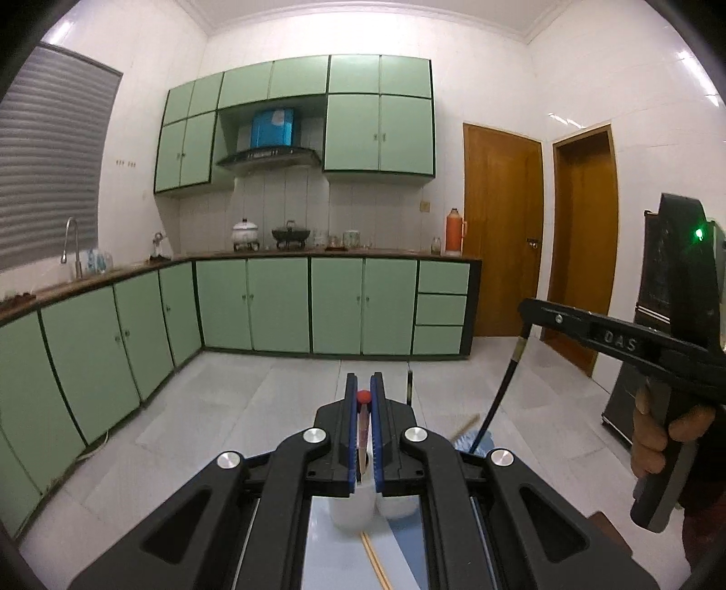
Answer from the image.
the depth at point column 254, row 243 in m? 2.06 metres
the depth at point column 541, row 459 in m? 0.98 metres
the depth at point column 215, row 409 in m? 1.34 metres
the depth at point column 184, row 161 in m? 1.71 metres
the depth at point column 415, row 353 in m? 2.02 metres
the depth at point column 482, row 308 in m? 2.49 metres
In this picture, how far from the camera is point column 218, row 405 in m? 1.38 metres
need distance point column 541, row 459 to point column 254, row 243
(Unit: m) 2.37 metres
